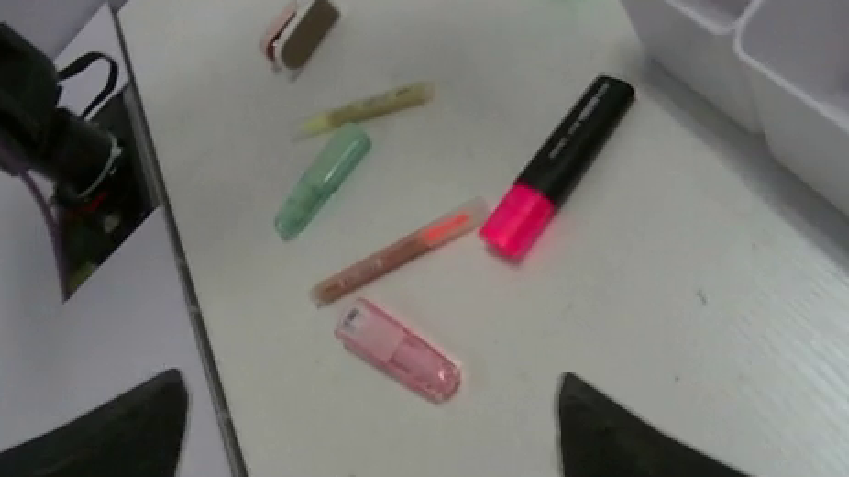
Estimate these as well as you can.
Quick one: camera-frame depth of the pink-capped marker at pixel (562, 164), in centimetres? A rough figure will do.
35
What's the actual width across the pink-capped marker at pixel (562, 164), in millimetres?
26
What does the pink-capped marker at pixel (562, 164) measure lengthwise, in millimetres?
106
